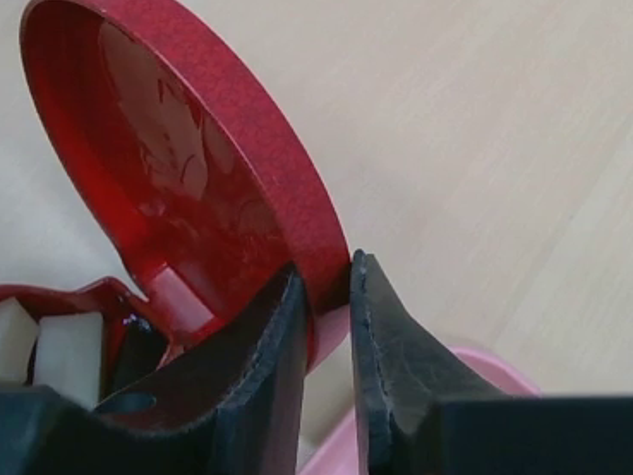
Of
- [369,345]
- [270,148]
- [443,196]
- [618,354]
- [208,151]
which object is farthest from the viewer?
[443,196]

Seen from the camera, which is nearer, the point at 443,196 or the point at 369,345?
the point at 369,345

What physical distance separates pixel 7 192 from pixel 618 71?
0.265m

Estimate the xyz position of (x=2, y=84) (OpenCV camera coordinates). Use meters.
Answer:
(-0.134, -0.065, 0.291)

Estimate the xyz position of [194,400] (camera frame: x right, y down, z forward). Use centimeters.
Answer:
(-1.3, 1.8, 7.7)

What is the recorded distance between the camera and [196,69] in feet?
0.401

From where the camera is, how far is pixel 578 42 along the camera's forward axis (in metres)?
0.301

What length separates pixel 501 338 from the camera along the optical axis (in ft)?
0.816

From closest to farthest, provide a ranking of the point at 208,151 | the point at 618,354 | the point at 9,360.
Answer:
1. the point at 208,151
2. the point at 9,360
3. the point at 618,354

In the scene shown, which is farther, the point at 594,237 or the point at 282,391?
the point at 594,237

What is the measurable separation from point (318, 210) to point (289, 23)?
197mm

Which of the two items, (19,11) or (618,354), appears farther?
(19,11)

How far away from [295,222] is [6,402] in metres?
0.094

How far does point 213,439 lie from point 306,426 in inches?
7.30

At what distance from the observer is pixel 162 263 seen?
0.728ft

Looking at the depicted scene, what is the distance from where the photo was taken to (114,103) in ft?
0.592

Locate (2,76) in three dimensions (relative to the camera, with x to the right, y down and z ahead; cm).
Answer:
(-13.5, -6.9, 29.2)

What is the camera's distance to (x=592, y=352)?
247 millimetres

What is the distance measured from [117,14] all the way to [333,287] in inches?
2.59

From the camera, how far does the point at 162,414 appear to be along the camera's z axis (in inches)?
2.82

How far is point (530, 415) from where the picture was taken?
3.3cm

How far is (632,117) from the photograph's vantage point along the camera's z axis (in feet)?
0.936

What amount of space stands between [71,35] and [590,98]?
22.0cm
